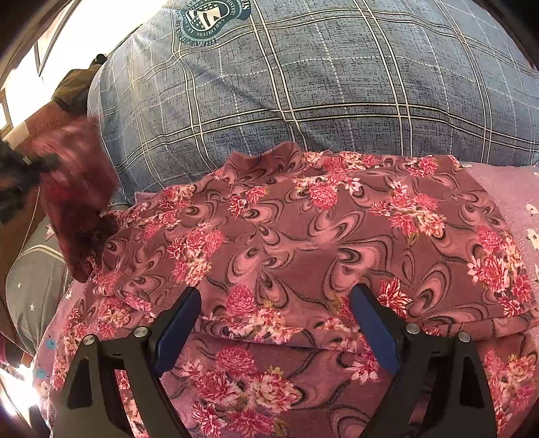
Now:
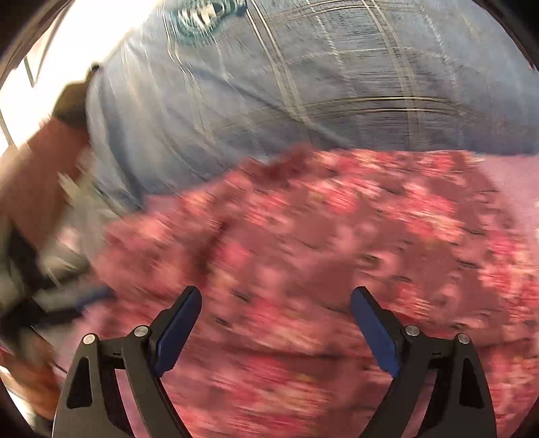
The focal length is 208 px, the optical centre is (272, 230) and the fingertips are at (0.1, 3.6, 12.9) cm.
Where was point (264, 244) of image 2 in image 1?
[244, 234]
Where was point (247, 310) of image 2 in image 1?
[224, 300]
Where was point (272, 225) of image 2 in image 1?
[253, 217]
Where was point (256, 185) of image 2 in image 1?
[241, 178]
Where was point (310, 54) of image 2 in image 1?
[305, 59]
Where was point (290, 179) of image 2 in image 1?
[276, 175]
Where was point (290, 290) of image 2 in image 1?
[266, 280]
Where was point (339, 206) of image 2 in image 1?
[322, 200]
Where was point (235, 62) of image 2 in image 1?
[234, 64]
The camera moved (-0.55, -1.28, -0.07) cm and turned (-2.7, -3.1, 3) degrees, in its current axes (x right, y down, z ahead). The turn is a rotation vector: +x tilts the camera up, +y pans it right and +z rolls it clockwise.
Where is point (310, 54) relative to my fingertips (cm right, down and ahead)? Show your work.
Match in image 1: (305, 59)
Lens distortion: noticeable, but triangulation still works here
Corrected for the turn = (305, 59) rotated by (2.7, 3.1, -3) degrees = (309, 38)
Disparity in y = 38 - 54 = -16 px
Pixels from centre = 38 - 230 = -192 px
Depth = (focal length · move down - pixels from centre · move ahead) / disparity = (208 · (-1.28) - (-192) · (-0.07)) / (-16) = (-266.24 - 13.44) / (-16) = -279.68 / (-16) = 17.5 cm
Right of the camera ≈ 4.4 cm
Down from the camera ≈ -20.6 cm
From the fingertips = (right, down, depth) - fingertips = (4.4, -20.6, 17.5) - (0.1, 3.6, 12.9) = (4.3, -24.2, 4.6) cm
Between the fingers? no
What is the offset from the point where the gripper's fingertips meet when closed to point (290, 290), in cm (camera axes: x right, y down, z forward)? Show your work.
Match in image 1: (266, 280)
Lens distortion: small
Corrected for the turn = (266, 280) rotated by (2.7, 3.1, -3) degrees = (280, 270)
Disparity in y = 270 - 290 = -20 px
Pixels from centre = 270 - 230 = 40 px
Depth = (focal length · move down - pixels from centre · move ahead) / disparity = (208 · (-1.28) - 40 · (-0.07)) / (-20) = (-266.24 - (-2.8)) / (-20) = -263.44 / (-20) = 13.2 cm
Right of the camera = (x - centre x) · depth / focal length = (290 - 272) · 13.2 / 208 = 1.1 cm
Down from the camera = (y - centre y) · depth / focal length = (290 - 230) · 13.2 / 208 = 3.8 cm
From the fingertips = (right, down, depth) - fingertips = (1.1, 3.8, 13.2) - (0.1, 3.6, 12.9) = (1.0, 0.2, 0.3) cm
Between the fingers? yes
